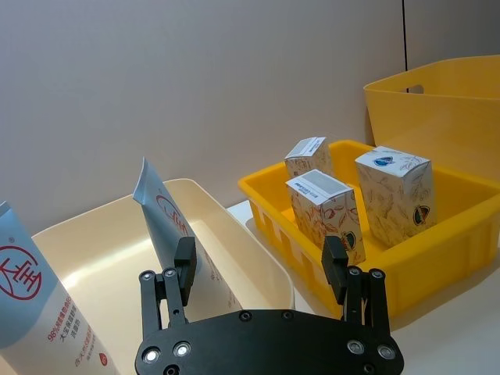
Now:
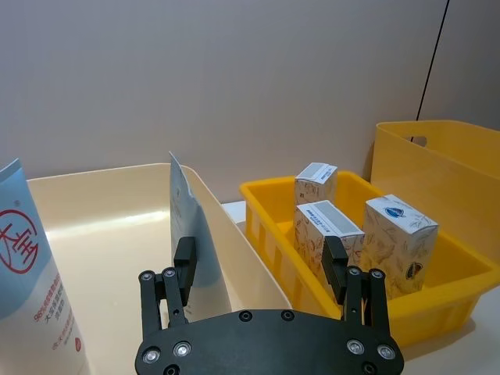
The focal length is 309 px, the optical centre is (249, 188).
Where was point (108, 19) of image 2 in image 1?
[76, 64]
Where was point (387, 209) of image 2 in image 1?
[375, 161]
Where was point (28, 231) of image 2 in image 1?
[28, 263]
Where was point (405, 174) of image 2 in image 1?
[405, 126]
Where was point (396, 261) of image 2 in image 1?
[399, 209]
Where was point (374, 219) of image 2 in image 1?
[367, 175]
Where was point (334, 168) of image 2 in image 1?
[323, 138]
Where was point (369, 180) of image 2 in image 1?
[375, 145]
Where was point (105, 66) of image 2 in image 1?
[85, 108]
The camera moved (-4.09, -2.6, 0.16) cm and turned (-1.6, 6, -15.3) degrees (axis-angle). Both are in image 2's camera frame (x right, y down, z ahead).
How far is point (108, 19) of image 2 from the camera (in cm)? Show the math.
In image 1: (76, 64)
Lens distortion: small
With the camera's turn undone = (76, 64) rotated by (1.6, -6, 15.3) degrees = (73, -3)
Parallax in x = 73 - 108 = -35 px
Pixels from centre = 73 - 249 = -176 px
Depth = (focal length * move right - pixels from centre * move ahead) / parallax = (309 * (-4.09) - (-176) * 0.16) / (-35) = (-1263.81 - (-28.16)) / (-35) = -1235.65 / (-35) = 35.3 cm
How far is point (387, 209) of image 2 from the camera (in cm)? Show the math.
In image 1: (375, 161)
Lens distortion: small
With the camera's turn undone = (375, 161) rotated by (1.6, -6, 15.3) degrees = (343, 182)
Parallax in x = 343 - 387 = -44 px
Pixels from centre = 343 - 249 = 94 px
Depth = (focal length * move right - pixels from centre * move ahead) / parallax = (309 * (-4.09) - 94 * 0.16) / (-44) = (-1263.81 - 15.04) / (-44) = -1278.85 / (-44) = 29.1 cm
